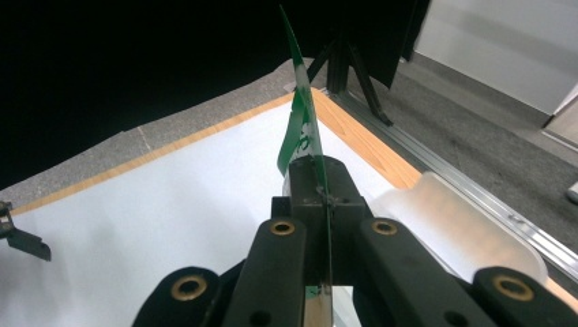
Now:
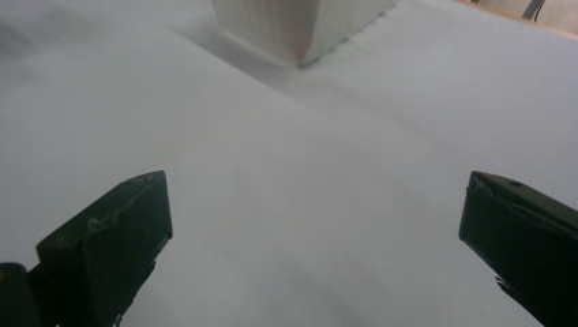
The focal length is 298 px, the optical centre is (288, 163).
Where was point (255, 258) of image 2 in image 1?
out of view
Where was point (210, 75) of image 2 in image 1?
out of view
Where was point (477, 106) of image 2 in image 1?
out of view
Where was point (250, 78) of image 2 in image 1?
out of view
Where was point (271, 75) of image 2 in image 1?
out of view
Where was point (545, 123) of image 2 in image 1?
out of view
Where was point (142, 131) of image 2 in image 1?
out of view
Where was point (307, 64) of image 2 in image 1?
out of view
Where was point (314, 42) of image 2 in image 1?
out of view
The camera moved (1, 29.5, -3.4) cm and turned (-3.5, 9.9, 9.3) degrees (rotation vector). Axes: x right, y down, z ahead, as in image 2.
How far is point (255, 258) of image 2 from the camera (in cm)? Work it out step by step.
In image 1: out of view, so can't triangulate
Depth ≈ 17.9 cm
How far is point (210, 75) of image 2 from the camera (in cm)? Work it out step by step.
In image 1: out of view, so can't triangulate
Depth ≈ 28.4 cm
